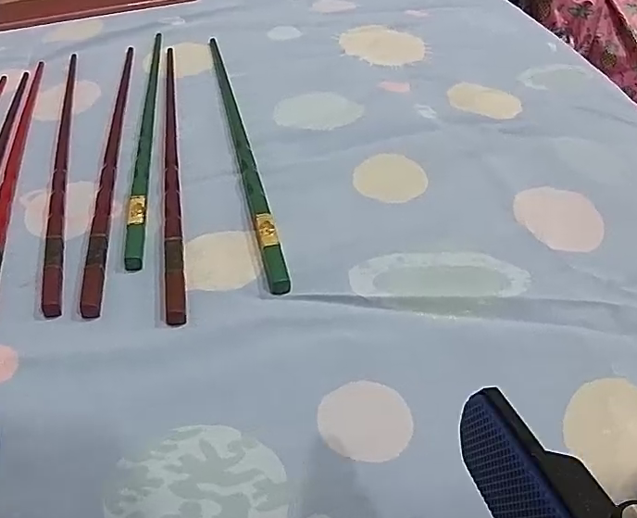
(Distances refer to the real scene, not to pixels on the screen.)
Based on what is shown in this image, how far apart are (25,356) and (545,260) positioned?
0.205 m

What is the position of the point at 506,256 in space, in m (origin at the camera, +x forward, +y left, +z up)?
(0.229, -0.078, 0.001)

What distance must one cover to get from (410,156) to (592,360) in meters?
0.135

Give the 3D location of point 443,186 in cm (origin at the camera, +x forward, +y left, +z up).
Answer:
(26.2, -5.8, 3.3)

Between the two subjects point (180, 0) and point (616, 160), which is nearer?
point (616, 160)

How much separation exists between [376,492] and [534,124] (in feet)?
0.778

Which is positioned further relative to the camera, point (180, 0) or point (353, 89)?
point (180, 0)

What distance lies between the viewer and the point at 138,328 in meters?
0.193

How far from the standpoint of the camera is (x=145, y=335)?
19.1 centimetres

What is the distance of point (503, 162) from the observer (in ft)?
0.914

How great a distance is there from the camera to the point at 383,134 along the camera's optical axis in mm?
291

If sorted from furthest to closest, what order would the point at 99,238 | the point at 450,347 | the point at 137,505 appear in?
the point at 99,238
the point at 450,347
the point at 137,505

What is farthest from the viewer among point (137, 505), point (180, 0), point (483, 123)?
point (180, 0)

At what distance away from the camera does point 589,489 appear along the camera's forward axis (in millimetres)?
81

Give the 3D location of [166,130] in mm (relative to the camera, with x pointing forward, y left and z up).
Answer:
(283, 77, 66)

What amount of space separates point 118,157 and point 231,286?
0.106 meters

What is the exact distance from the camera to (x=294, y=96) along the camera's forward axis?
0.319m

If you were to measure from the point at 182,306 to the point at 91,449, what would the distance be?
0.201 ft

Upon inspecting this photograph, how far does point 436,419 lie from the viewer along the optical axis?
17.3cm

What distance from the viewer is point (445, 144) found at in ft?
0.949

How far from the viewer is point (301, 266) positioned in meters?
0.220

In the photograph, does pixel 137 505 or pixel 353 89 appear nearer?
pixel 137 505

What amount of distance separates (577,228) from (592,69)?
206mm
